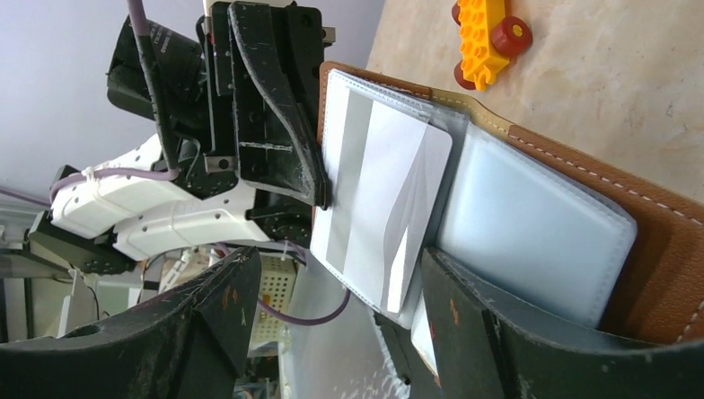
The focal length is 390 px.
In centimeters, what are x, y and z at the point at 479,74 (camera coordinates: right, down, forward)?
(9.9, -9.7, 30.0)

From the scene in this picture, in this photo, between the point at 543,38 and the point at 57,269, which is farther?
the point at 57,269

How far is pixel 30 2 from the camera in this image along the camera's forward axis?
0.560 m

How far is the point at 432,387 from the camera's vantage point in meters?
0.323

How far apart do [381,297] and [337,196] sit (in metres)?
0.047

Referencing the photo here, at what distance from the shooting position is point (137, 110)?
295 millimetres

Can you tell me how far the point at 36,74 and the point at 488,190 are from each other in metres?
0.754

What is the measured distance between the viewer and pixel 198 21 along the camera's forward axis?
0.234m

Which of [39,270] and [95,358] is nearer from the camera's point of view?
[95,358]

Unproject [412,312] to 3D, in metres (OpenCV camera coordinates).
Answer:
(0.024, 0.044, 0.152)

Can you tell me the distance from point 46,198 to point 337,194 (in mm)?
760

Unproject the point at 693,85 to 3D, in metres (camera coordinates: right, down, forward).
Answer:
(0.156, -0.052, 0.177)

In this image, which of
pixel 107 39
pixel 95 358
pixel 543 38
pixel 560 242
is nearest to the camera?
pixel 95 358

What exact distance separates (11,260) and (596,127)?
88.9 centimetres

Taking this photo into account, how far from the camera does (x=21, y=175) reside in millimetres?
671

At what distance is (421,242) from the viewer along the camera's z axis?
0.138 meters

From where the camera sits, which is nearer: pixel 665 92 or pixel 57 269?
pixel 665 92

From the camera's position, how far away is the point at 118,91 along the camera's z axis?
274 mm

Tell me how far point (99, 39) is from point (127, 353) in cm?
70.3

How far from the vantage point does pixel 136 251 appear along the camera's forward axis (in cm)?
48.2

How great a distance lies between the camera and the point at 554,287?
102mm

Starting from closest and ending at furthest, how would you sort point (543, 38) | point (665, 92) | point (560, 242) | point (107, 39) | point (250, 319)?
point (560, 242) < point (250, 319) < point (665, 92) < point (543, 38) < point (107, 39)

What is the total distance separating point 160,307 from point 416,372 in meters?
0.314
